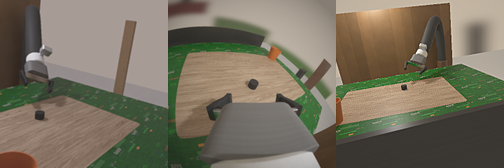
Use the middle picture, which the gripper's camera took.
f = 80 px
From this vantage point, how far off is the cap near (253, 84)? 25.7 centimeters
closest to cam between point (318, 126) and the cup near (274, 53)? the cup near (274, 53)
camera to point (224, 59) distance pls 34.2 centimeters
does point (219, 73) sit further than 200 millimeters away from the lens yep
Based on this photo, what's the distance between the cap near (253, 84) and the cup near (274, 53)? 36.2 centimeters
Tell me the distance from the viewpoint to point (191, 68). 23.0 centimeters
